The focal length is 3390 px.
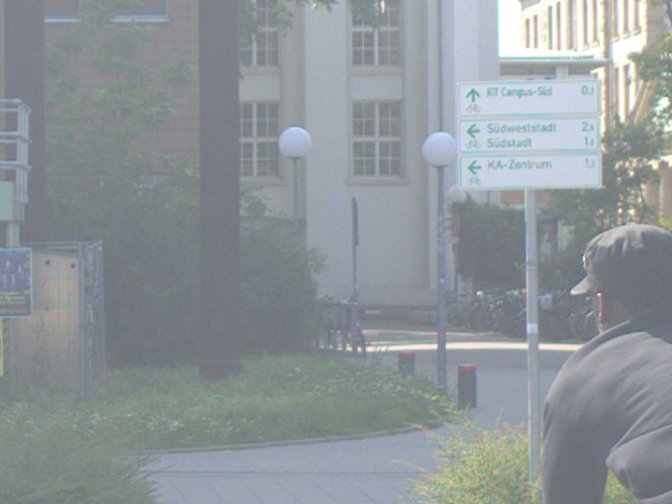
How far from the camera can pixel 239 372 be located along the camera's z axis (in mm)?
41753

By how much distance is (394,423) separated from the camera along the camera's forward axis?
116ft

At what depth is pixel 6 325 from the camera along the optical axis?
34470 millimetres

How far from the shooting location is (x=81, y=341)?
3583 cm
